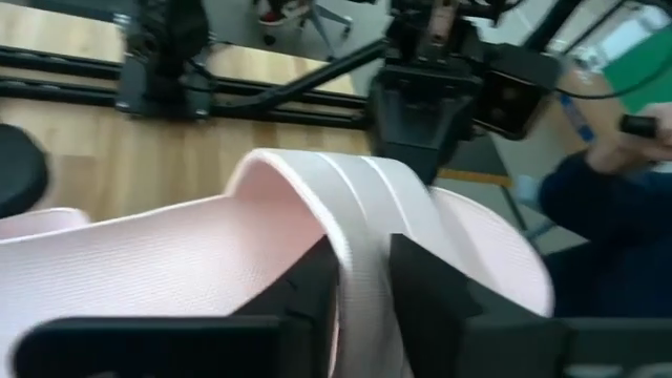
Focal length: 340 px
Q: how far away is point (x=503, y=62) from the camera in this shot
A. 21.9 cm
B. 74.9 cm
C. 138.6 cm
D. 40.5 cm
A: A
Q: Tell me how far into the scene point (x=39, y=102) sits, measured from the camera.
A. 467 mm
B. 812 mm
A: A
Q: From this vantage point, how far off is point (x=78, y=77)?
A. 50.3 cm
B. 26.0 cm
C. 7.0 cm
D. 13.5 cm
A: A
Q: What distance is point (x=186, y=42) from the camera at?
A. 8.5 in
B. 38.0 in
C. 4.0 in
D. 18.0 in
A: D
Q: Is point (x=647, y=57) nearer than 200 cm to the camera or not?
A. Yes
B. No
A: B
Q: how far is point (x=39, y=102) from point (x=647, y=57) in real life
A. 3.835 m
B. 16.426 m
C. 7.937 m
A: A
